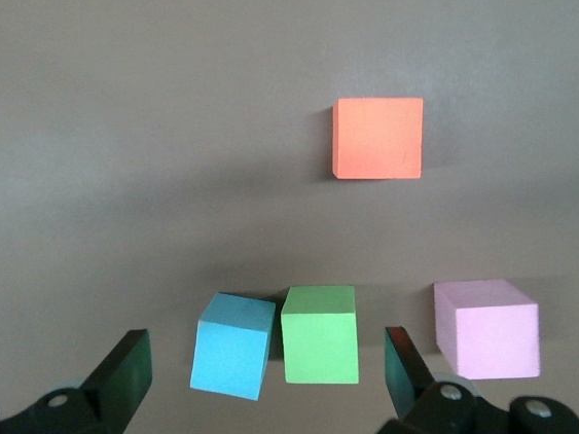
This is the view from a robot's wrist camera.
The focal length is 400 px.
> If this photo were flipped vertically, top to bottom, would the orange block at (377,131) be on the right or left side of the pink block at (487,321)?
Left
> If the photo were cut vertically halfway between the orange block at (377,131) and the blue block at (233,335), would the blue block at (233,335) be on the right or left piece?
Left
> Rotate the picture 90 degrees anticlockwise: which edge, top or bottom, is the pink block at (487,321) now closer to?
Top
> Suppose the image is a map with north at the top. Is the green block at (318,315) north of the orange block at (377,131)?
No
